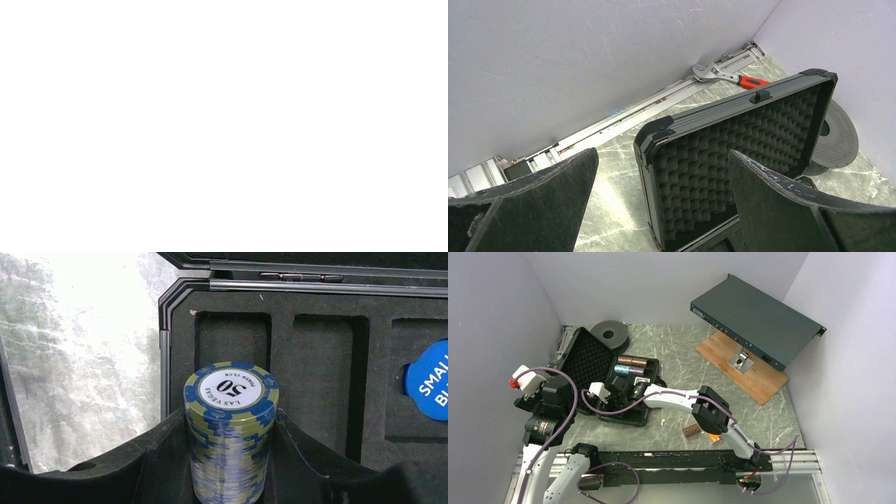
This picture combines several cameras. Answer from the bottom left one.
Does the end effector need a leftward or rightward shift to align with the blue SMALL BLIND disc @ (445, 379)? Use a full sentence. The lateral correction needed for the blue SMALL BLIND disc @ (445, 379) is to the right.
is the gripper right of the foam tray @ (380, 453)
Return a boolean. False
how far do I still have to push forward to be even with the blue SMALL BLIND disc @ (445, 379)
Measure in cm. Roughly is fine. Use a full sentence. Counting only the direction the gripper points, the blue SMALL BLIND disc @ (445, 379) is ahead of the jaw tips by 3 centimetres.
